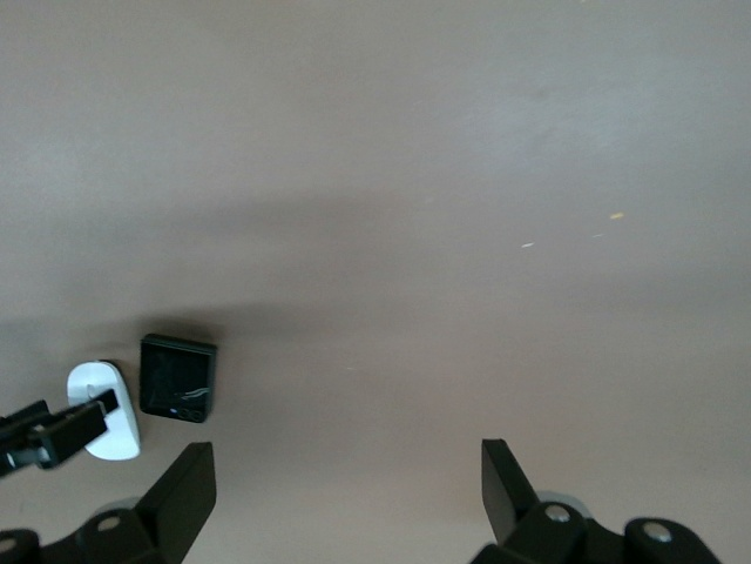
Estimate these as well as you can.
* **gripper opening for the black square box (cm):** 7.3
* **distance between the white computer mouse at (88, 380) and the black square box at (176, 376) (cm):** 9.1
